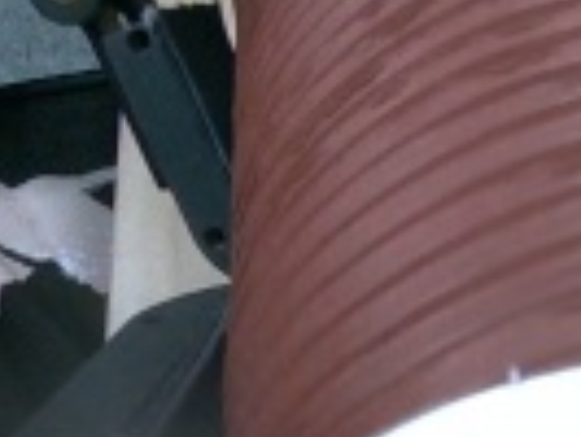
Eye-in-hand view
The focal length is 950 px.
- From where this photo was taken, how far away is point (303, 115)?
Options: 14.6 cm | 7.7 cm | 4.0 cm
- 7.7 cm
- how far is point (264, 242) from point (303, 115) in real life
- 1.0 cm
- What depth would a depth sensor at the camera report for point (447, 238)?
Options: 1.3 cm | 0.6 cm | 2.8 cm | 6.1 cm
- 6.1 cm
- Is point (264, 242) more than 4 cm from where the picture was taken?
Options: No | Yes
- Yes
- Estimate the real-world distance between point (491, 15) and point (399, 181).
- 1.4 cm
